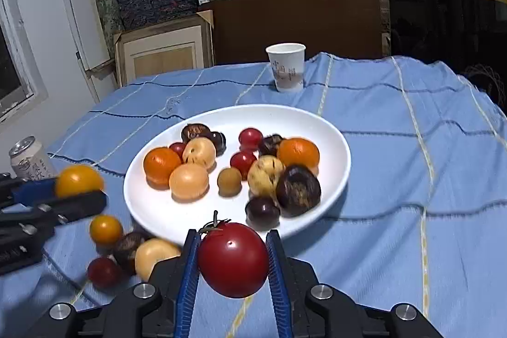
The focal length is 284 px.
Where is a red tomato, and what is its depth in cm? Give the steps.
Location: (234, 261)
Opposite edges: (210, 287), (257, 233)
Span in the image = √((257 - 210)² + (287 - 233)²) = 72 px
Real span ≈ 2.8 cm
Depth = focal length × real span / span in the image = 284 × 2.8 / 72 = 11.0 cm
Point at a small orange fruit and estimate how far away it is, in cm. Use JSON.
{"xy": [106, 229], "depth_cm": 26.4}
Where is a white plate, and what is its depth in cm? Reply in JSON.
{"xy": [329, 138], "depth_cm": 32.4}
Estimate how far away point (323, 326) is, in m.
0.063
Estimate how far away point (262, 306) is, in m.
0.205
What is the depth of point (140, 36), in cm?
144.3
